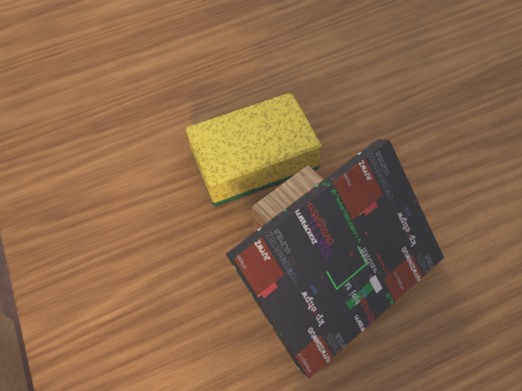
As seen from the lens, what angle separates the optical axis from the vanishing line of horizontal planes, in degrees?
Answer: 60
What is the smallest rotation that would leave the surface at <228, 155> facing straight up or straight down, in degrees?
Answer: 0
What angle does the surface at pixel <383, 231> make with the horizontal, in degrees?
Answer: 46
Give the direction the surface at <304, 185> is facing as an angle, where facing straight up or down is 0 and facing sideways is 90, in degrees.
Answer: 0
